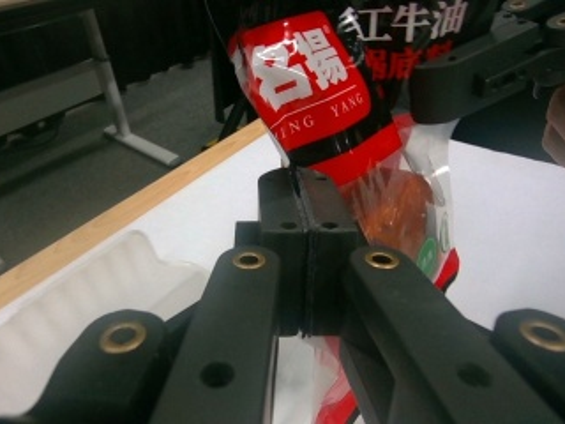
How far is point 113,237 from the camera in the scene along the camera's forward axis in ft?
1.259

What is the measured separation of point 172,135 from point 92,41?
539 mm

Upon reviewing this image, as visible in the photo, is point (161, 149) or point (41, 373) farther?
point (161, 149)

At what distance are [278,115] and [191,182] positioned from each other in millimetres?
361

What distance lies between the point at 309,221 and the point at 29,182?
188.3 centimetres

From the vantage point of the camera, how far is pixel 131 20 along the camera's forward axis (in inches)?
87.56

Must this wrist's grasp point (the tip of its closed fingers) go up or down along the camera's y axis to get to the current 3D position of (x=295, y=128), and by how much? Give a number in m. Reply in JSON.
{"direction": "up", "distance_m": 0.026}

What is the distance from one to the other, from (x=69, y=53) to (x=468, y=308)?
1955 mm

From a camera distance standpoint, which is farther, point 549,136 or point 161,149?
point 161,149

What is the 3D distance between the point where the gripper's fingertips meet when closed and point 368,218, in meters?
0.023

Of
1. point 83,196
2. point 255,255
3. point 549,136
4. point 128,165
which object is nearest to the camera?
point 255,255

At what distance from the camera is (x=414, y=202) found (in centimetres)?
13.1

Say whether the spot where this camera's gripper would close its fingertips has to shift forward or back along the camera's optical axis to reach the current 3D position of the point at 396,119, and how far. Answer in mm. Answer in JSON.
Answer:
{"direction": "forward", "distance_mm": 25}

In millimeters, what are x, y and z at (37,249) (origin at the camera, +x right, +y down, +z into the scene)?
(-854, 133, 1295)

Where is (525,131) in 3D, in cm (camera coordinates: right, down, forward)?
(31.6, -10.5, 51.1)

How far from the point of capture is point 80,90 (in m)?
1.632

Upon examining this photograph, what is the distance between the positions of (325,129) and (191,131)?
1.947 m

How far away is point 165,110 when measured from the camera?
2.143m

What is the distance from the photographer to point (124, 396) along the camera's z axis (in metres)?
0.047

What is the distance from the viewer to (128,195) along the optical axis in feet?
5.011

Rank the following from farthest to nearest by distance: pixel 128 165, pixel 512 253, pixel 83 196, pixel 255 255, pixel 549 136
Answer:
pixel 128 165 → pixel 83 196 → pixel 512 253 → pixel 549 136 → pixel 255 255

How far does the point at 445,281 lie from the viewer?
0.164m

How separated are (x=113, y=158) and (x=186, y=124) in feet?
1.429

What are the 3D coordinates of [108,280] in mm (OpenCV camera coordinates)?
(-116, 45, 249)

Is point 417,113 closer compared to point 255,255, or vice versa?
point 255,255

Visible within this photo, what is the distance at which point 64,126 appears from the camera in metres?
2.001

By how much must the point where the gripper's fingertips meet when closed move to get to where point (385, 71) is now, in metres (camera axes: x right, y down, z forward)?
(0.029, -0.049, 0.018)
